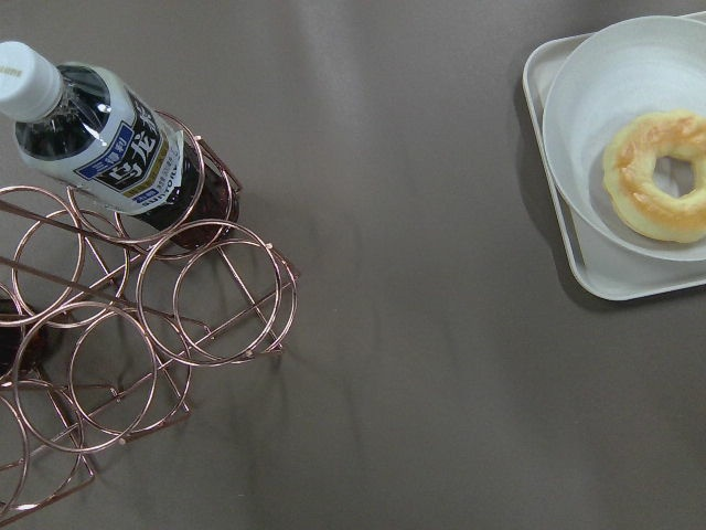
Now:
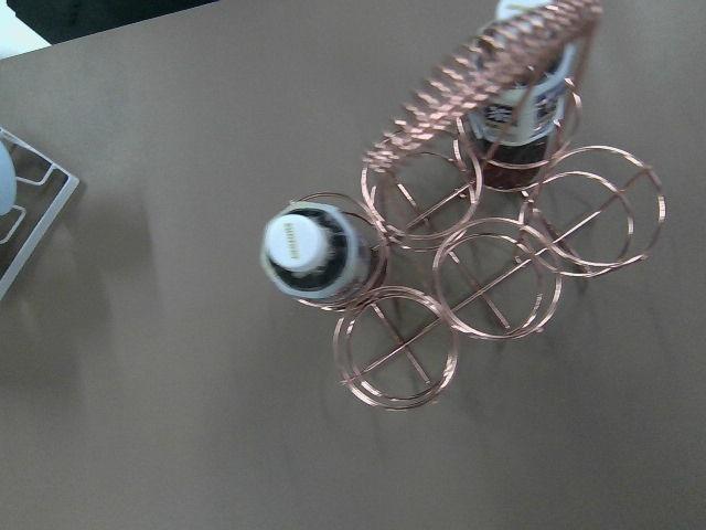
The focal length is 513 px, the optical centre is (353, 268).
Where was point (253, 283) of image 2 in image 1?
out of view
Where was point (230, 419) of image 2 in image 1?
out of view
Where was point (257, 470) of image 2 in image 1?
out of view
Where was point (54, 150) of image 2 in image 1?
out of view
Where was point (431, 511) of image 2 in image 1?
out of view
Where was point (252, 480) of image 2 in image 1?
out of view
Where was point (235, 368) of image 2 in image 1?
out of view
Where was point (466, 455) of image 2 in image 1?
out of view
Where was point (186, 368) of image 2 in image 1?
out of view
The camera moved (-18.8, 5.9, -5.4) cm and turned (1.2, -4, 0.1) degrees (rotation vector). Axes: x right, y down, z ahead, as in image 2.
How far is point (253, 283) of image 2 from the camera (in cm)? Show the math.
In image 1: out of view, so can't triangulate
Depth by eye: about 49.4 cm
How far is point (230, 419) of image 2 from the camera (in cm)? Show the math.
In image 1: out of view, so can't triangulate
Depth by eye: about 47.4 cm
